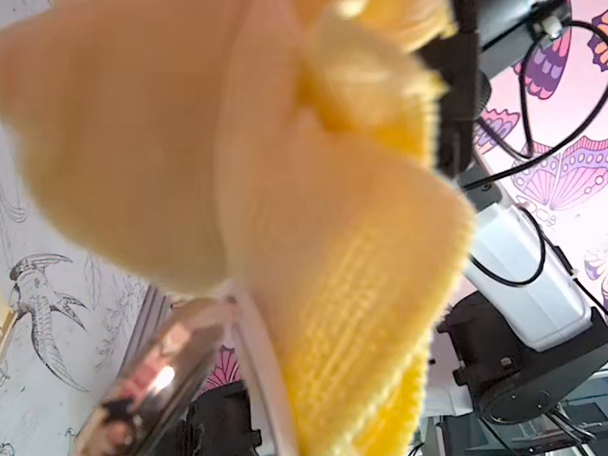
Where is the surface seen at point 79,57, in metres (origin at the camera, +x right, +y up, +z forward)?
(-0.041, 0.029, 0.095)

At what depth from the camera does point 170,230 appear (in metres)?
0.101

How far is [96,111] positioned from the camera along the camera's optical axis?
96 millimetres

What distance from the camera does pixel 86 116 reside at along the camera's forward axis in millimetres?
96

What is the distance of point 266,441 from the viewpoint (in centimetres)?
8.2

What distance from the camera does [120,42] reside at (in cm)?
9.4

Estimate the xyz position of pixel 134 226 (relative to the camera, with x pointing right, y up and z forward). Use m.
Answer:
(-0.032, 0.001, 0.102)

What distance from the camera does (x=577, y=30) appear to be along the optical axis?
69.6cm

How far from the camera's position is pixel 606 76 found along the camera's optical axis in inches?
28.54

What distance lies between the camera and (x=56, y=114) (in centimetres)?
9.6

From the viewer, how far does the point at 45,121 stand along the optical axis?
0.097 metres
